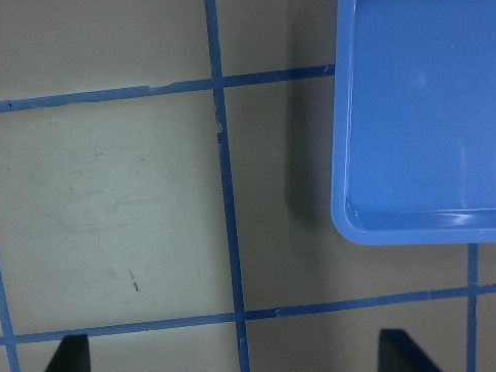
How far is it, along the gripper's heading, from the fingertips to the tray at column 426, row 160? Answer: 30.4cm
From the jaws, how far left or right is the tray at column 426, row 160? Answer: Right by 21.0cm
